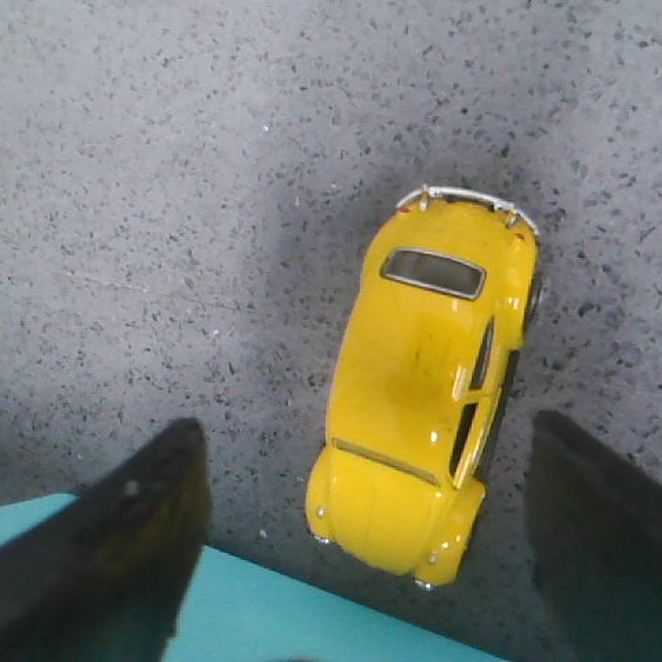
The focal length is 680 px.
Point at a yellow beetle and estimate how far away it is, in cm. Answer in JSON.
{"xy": [447, 299], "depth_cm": 16.4}
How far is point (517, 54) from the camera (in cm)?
18.9
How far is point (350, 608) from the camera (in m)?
0.199
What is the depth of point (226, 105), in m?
0.222
